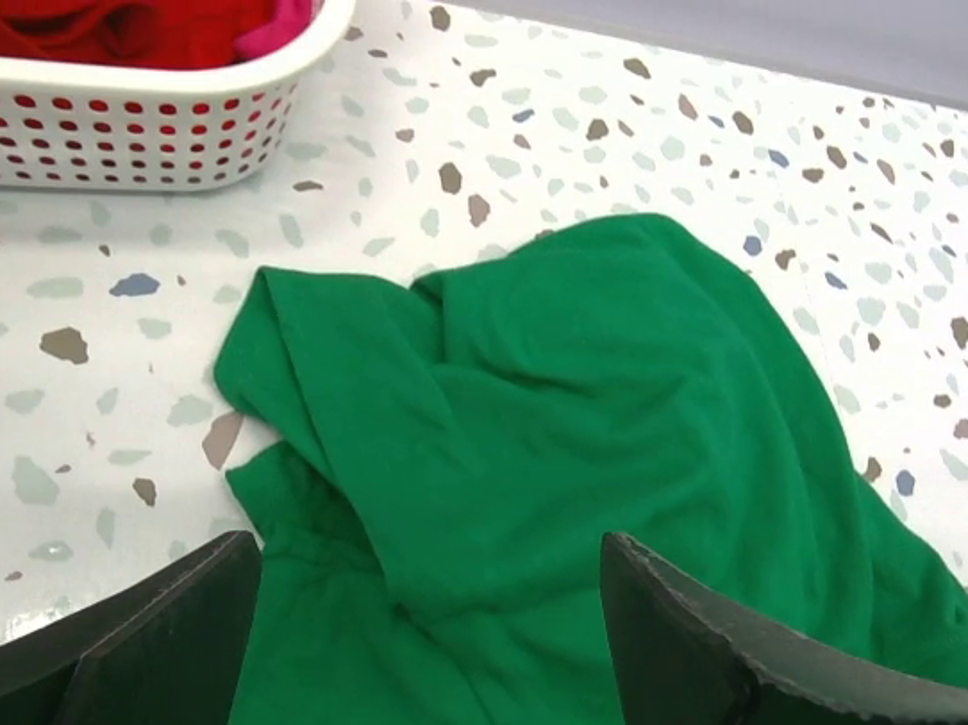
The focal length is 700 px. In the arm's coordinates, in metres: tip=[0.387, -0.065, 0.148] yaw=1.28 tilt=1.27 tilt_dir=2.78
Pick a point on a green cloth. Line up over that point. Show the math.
Green cloth: pixel (586, 384)
Going straight down, the gripper lands at: (358, 634)
Error right in the image ≈ 0.088 m
Error up in the image ≈ 0.104 m
Image right, in the arm's axes = (cos(yaw), sin(yaw)) = (cos(1.28), sin(1.28)) = (0.287, 0.958)
Image up, in the arm's axes = (-sin(yaw), cos(yaw)) = (-0.958, 0.287)
Move = error right · image right + error up · image up = 0.088 · (0.287, 0.958) + 0.104 · (-0.958, 0.287) = (-0.074, 0.114) m
New position = tip + move = (0.387, -0.065) + (-0.074, 0.114) = (0.313, 0.049) m
Distance to move = √((-0.074)² + 0.114²) = 0.136 m
Already lined up (within 0.02 m)? 0.136 ≥ 0.02, so no
